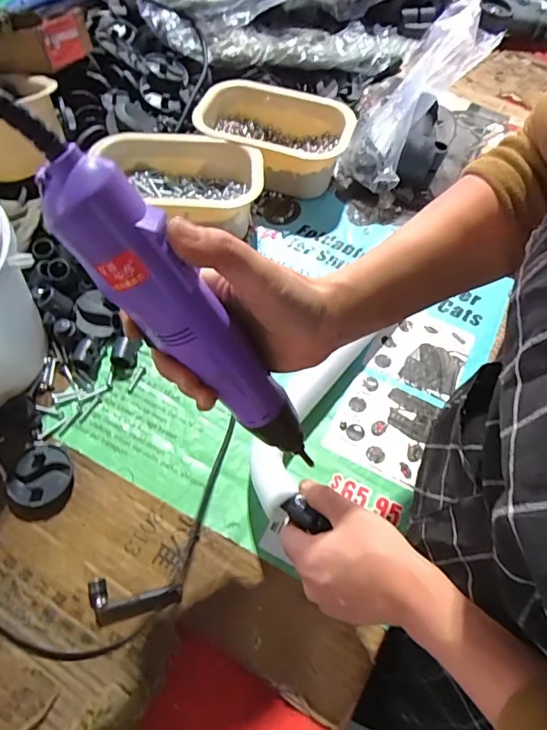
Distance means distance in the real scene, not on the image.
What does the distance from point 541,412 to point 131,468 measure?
371 millimetres

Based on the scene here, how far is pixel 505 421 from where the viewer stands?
0.694 ft

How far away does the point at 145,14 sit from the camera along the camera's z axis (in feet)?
2.225

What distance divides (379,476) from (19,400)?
1.197ft

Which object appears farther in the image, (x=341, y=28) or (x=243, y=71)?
(x=341, y=28)

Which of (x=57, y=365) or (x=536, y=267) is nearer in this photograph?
(x=536, y=267)

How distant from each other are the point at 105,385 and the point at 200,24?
54.6 centimetres

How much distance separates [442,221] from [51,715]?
0.457 metres

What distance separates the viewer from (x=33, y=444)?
454 mm

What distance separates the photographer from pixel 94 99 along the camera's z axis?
25.05 inches

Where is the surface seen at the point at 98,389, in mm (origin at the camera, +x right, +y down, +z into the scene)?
(-183, 25, 490)

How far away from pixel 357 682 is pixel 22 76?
2.522ft

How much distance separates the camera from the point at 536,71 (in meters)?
0.860

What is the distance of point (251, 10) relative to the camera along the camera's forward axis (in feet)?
2.224

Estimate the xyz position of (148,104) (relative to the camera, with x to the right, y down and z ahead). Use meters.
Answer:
(-0.169, -0.352, 0.634)

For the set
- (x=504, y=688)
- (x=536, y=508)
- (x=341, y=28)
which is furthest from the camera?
(x=341, y=28)

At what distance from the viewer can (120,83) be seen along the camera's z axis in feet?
2.127

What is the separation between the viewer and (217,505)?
0.442 meters

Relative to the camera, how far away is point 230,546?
42.6 centimetres

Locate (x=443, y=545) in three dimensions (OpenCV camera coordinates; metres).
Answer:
(0.119, 0.126, 0.329)

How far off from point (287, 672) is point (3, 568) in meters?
0.257

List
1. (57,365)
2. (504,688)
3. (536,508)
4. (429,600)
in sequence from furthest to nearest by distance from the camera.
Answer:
(57,365) > (429,600) > (504,688) > (536,508)
